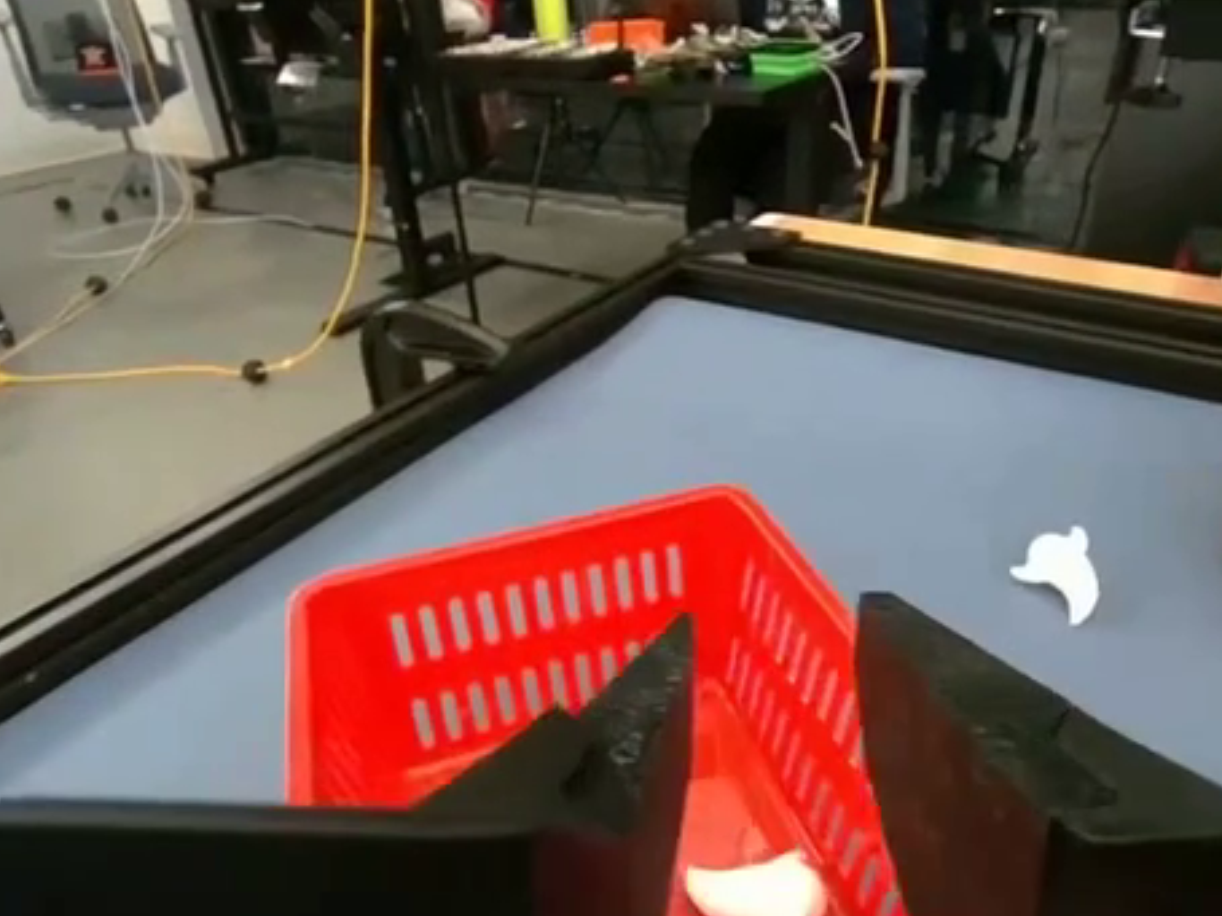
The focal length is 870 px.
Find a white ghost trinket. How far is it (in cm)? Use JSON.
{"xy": [1056, 565], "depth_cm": 27.9}
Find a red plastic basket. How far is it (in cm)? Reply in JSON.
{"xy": [465, 635], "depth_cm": 21.4}
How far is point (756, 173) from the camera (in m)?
2.14
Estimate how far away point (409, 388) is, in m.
0.41
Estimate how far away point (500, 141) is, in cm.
367.9
